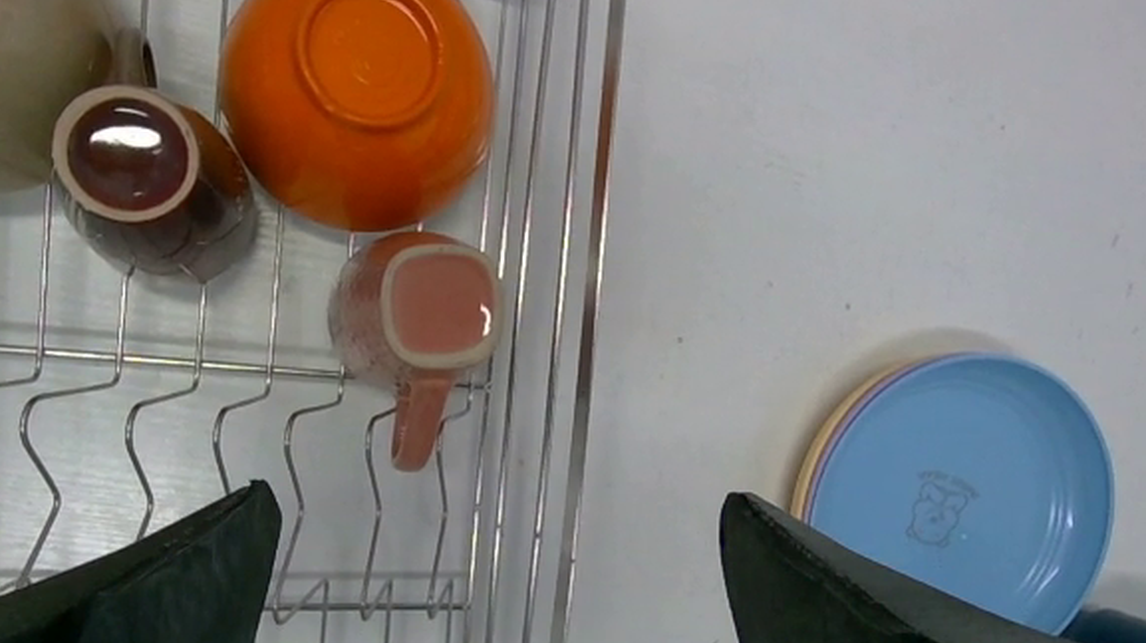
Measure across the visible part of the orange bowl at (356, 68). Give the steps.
Real size: about 10.5 cm
Edge pixels: (223, 88), (491, 88)
Size in pixels = 491 - 223 = 268 px
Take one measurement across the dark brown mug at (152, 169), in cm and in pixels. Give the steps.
Real size: about 5.6 cm
Edge pixels: (78, 231), (210, 123)
Size in pixels = sqrt((210 - 78)^2 + (231 - 123)^2) = 171 px
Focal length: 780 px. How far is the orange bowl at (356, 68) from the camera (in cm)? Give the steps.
Depth = focal length * real size / size in pixels = 780 * 10.5 / 268 = 30.6 cm
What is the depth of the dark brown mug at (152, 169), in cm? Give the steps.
Depth = focal length * real size / size in pixels = 780 * 5.6 / 171 = 25.5 cm
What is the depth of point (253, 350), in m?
0.36
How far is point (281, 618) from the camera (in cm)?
37.7
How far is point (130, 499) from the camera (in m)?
0.35
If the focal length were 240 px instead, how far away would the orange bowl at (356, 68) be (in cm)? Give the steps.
Depth = focal length * real size / size in pixels = 240 * 10.5 / 268 = 9.4 cm
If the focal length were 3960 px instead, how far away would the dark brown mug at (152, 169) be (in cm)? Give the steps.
Depth = focal length * real size / size in pixels = 3960 * 5.6 / 171 = 129.7 cm
